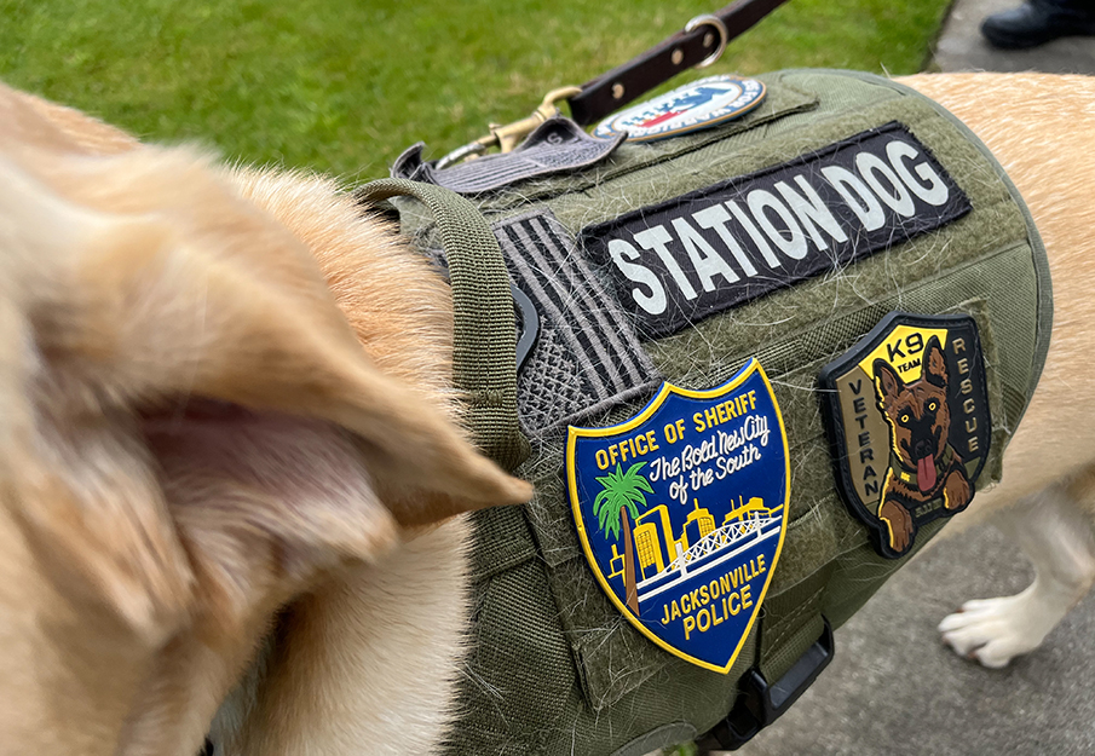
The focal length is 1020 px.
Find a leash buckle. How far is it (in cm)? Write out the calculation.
Pixel: (511, 130)
Opposite edges: (438, 168), (581, 90)
Size in the image = sqrt((581 - 438)^2 + (168 - 90)^2) = 163 px
True size: about 7.2 cm
Depth = focal length * true size / size in the image = 1020 * 7.2 / 163 = 45.1 cm
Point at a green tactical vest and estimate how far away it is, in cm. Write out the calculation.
Pixel: (614, 375)
Opposite edges: (468, 752), (909, 90)
Size in the image = sqrt((909 - 468)^2 + (752 - 90)^2) = 795 px
True size: about 25.7 cm
Depth = focal length * true size / size in the image = 1020 * 25.7 / 795 = 33.0 cm
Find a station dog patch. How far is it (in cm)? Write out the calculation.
Pixel: (772, 228)
Opposite edges: (612, 278), (946, 173)
Size in the image = sqrt((946 - 612)^2 + (278 - 173)^2) = 350 px
True size: about 11.5 cm
Depth = focal length * true size / size in the image = 1020 * 11.5 / 350 = 33.5 cm
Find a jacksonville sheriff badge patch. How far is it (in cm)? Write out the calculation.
Pixel: (687, 513)
Opposite edges: (675, 653), (695, 392)
Size in the image = sqrt((695 - 675)^2 + (653 - 392)^2) = 262 px
True size: about 8.1 cm
Depth = focal length * true size / size in the image = 1020 * 8.1 / 262 = 31.5 cm
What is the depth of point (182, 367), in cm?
20.3
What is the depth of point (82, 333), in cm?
20.5
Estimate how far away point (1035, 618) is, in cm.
56.2
